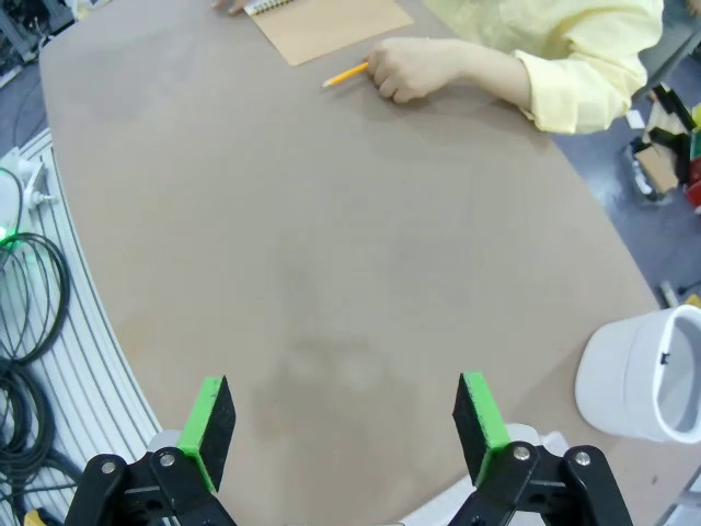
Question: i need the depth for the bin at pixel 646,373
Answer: 11.1in

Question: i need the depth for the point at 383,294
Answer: 16.2in

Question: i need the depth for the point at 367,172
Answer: 17.5in

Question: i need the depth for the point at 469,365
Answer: 15.7in

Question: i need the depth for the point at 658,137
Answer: 61.1in

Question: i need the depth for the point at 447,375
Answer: 15.6in

